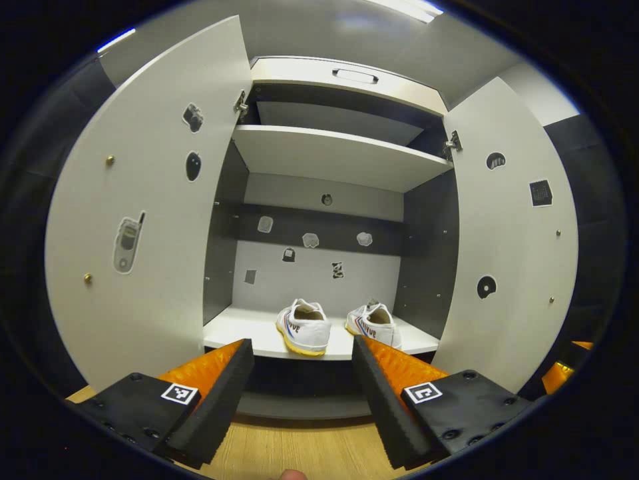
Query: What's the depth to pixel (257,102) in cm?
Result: Approx. 41.3 cm
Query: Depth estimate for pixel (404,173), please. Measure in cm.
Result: Approx. 49.3 cm
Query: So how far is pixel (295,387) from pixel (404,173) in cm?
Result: Approx. 65.7 cm
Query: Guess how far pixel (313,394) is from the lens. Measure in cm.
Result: Approx. 36.8 cm
